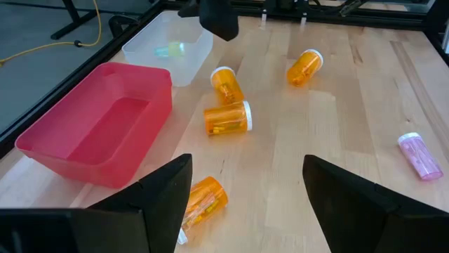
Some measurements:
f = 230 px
Query: Can you tell me if the yellow bottle at (307, 65) is right or left of the orange bottle at (223, 81) in this shot?
Result: right
Query: Looking at the gripper camera image, is the yellow bottle at (307, 65) narrower than 70 millimeters? (Y/N)
Result: Y
